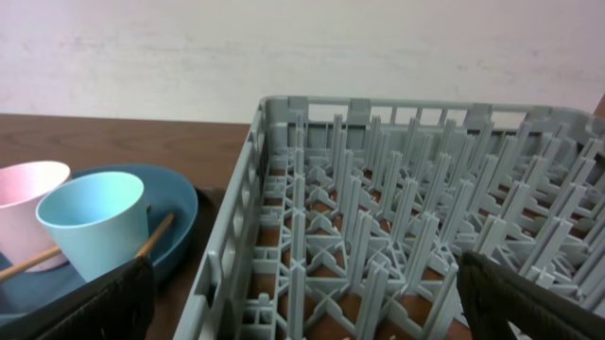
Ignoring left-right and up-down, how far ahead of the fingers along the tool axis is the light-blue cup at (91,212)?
Along the tool axis, the light-blue cup at (91,212) sits beyond the tool tip by 16.6 cm.
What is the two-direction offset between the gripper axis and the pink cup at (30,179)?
Aligning the claw with the pink cup at (30,179) in the gripper frame takes 26.1 cm to the left and 6.1 cm down.
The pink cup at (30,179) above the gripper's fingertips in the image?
Yes.
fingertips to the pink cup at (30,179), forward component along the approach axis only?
Along the tool axis, the pink cup at (30,179) sits beyond the tool tip by 18.9 cm.
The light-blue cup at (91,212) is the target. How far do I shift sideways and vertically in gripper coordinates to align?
Aligning the claw with the light-blue cup at (91,212) in the gripper frame takes 19.4 cm to the left and 8.3 cm down.
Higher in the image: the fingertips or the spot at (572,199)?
The spot at (572,199) is higher in the image.
